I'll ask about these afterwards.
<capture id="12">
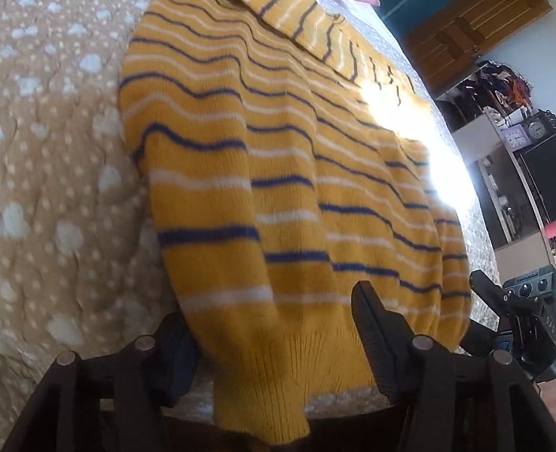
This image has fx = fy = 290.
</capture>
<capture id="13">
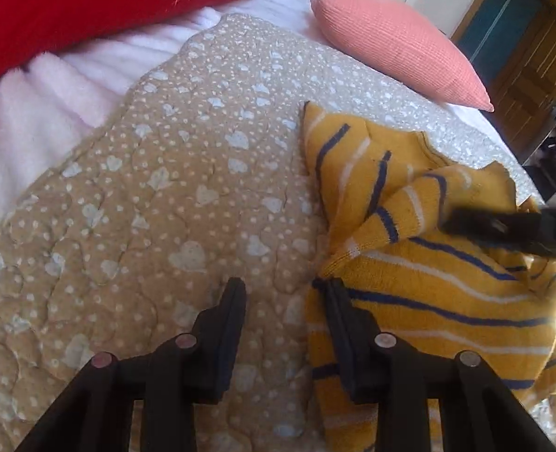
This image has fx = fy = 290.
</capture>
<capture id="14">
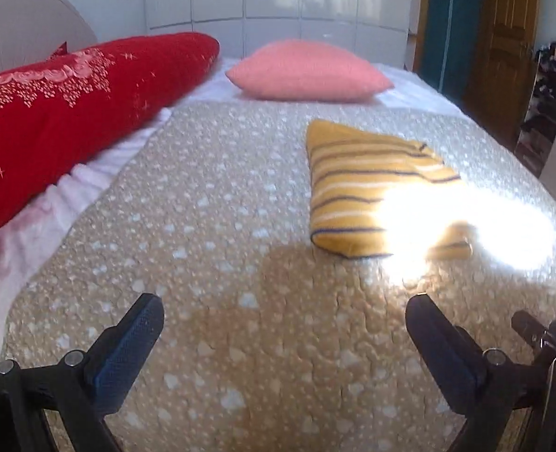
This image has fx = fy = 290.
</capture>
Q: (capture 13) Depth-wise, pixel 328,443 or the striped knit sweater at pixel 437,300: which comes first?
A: pixel 328,443
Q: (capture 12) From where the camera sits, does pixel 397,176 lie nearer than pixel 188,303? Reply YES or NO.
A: NO
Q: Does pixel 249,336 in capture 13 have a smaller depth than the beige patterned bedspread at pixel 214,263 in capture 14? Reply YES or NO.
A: YES
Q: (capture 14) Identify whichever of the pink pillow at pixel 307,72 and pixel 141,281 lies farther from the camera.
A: pink pillow at pixel 307,72
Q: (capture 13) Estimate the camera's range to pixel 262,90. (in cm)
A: 25.0
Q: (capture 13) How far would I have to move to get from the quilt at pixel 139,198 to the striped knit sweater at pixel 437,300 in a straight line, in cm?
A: 16.1
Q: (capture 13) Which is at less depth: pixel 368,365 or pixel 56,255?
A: pixel 368,365
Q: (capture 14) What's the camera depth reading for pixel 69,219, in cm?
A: 34.3
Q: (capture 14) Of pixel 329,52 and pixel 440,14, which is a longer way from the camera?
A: pixel 440,14
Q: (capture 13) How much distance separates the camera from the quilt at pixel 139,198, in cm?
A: 13.1
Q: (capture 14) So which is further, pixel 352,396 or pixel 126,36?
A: pixel 126,36
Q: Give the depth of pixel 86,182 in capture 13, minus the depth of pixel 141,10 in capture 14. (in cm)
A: -151.3
